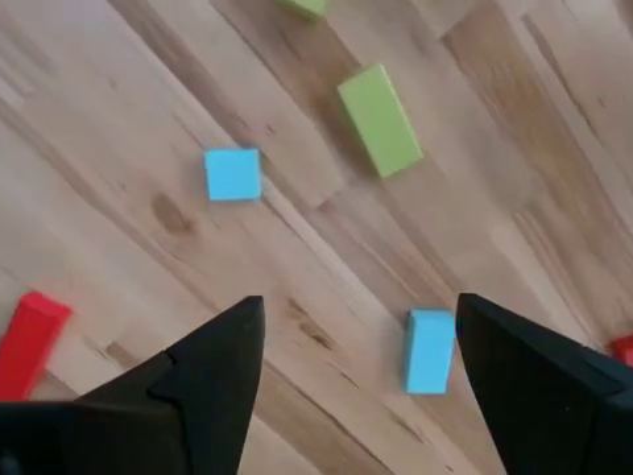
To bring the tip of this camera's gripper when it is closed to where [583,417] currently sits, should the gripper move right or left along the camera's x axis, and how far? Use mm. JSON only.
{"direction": "right", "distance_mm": 26}

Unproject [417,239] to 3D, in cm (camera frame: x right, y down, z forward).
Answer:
(6.9, 0.1, 29.0)

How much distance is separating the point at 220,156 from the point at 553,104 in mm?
209

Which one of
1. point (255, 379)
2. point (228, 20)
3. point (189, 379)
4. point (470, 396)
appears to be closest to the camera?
point (189, 379)

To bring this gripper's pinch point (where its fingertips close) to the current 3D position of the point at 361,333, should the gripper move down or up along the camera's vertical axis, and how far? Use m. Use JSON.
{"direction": "down", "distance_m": 0.051}

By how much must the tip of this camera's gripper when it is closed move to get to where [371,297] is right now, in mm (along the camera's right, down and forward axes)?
(26, 24, 193)

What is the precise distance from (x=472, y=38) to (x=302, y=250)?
0.17 meters

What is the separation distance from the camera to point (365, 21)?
0.25m

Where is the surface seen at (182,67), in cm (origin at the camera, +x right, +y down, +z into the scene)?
(-8.0, -10.1, 25.6)

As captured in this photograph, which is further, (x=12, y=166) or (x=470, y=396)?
(x=470, y=396)

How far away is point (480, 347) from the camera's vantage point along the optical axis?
0.09m

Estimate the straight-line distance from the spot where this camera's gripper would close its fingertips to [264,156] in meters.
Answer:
0.18

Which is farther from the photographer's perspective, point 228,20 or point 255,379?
point 228,20

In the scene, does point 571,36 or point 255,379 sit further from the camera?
point 571,36

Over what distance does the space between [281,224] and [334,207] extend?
0.04 metres

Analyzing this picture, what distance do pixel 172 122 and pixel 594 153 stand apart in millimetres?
271

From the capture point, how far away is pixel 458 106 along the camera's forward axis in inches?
10.40

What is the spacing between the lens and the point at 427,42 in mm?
253

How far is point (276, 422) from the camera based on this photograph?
33.2cm

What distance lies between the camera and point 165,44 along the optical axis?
252 millimetres

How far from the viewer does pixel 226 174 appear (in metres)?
0.26

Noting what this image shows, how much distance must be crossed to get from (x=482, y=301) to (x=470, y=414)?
0.912 ft

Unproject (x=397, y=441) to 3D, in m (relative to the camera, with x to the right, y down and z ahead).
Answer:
(0.065, 0.163, 0.340)

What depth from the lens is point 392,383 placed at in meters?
0.32

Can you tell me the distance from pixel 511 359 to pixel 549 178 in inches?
9.45

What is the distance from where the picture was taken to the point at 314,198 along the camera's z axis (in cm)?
28.0

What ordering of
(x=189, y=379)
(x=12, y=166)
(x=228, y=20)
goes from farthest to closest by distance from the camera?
1. (x=12, y=166)
2. (x=228, y=20)
3. (x=189, y=379)
